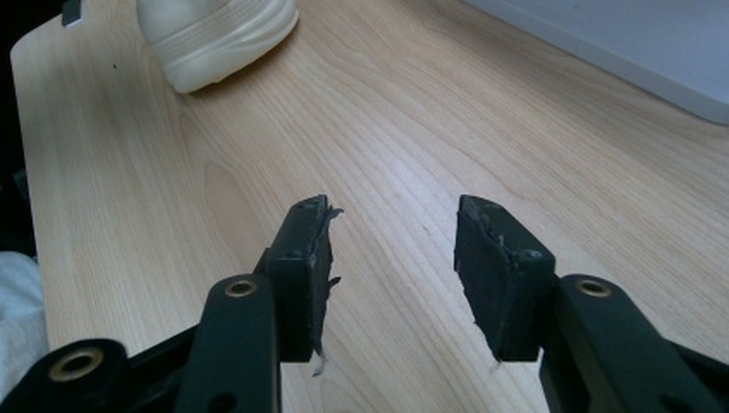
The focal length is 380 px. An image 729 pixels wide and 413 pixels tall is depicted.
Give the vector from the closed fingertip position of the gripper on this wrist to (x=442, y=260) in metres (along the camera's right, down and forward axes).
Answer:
(0.030, 0.020, 0.069)

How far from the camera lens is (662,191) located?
0.173 m

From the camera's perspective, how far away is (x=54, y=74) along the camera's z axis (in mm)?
347

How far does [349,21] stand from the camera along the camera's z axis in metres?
0.284

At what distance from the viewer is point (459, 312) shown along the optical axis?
6.63 inches

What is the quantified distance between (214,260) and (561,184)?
0.622ft

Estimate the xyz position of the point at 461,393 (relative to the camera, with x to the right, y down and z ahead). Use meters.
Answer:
(0.040, 0.077, 0.154)

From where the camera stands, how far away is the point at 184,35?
250 mm

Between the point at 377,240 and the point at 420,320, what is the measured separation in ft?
0.151

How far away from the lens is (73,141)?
0.293 m

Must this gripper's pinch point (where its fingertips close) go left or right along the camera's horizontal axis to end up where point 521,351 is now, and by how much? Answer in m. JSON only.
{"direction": "right", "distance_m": 0.025}

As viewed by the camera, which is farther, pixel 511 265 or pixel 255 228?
pixel 255 228

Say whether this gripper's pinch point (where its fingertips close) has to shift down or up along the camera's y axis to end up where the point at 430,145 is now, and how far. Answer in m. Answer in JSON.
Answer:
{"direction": "up", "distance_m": 0.041}

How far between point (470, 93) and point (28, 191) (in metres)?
0.338

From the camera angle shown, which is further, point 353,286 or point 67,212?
point 67,212

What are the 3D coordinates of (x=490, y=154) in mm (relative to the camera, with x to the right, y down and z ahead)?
(69, -28, 203)

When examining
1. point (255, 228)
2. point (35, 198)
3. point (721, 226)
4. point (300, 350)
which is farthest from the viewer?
point (35, 198)

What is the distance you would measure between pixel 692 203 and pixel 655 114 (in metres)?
0.052

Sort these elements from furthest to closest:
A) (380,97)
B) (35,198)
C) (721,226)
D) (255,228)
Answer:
(35,198)
(380,97)
(255,228)
(721,226)

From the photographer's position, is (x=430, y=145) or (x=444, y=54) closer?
(x=430, y=145)

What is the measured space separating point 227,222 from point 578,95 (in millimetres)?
214

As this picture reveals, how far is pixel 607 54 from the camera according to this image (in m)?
0.204

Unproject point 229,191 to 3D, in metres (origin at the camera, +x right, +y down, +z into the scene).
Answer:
(-0.083, -0.009, 0.232)

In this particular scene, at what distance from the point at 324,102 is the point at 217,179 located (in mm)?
86

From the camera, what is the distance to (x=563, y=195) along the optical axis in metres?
0.183

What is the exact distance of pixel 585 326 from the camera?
0.060 meters

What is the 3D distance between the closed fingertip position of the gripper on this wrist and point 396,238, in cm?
8.1
